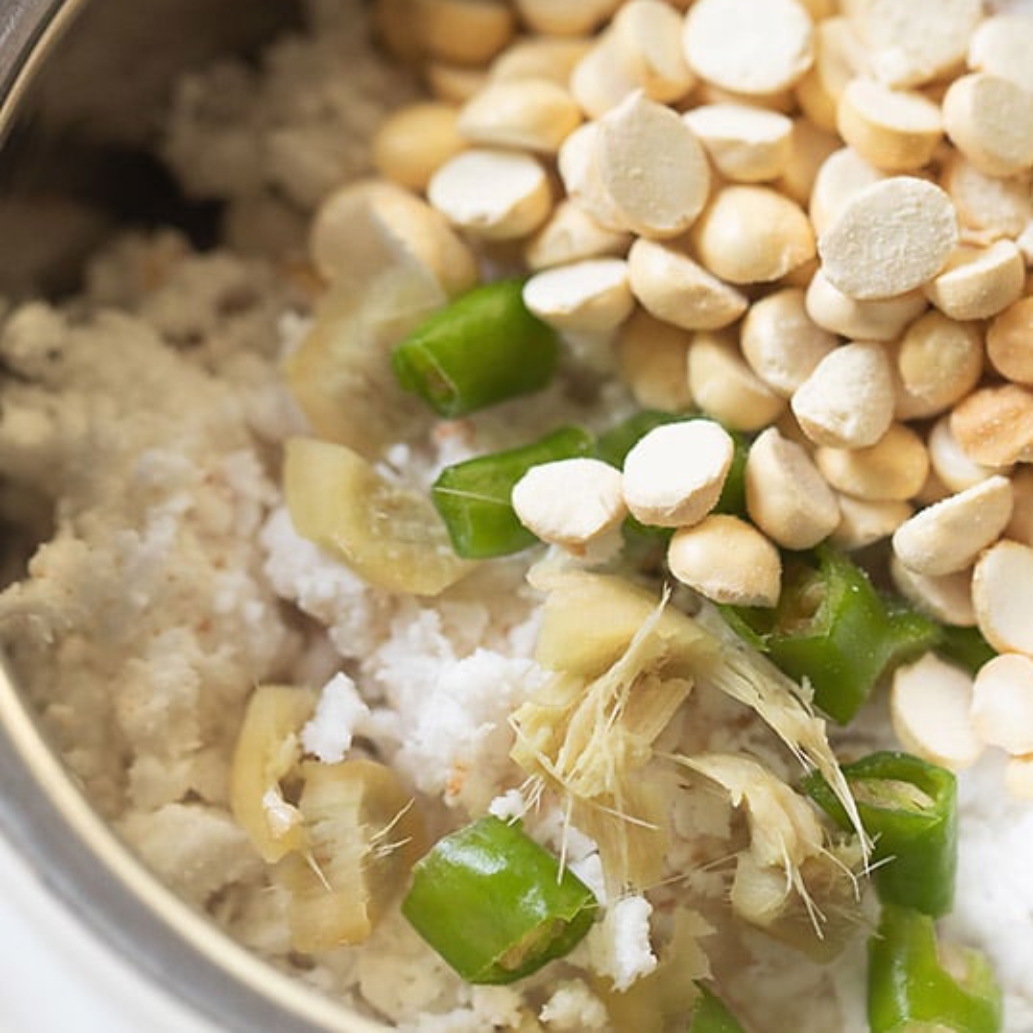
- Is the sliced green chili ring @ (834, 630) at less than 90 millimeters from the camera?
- no
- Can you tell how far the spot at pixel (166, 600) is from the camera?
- 16.3 centimeters
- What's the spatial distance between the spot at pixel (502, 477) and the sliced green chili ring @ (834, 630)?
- 2.5 centimeters
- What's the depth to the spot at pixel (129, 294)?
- 18.0 centimeters
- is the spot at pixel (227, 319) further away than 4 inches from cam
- yes
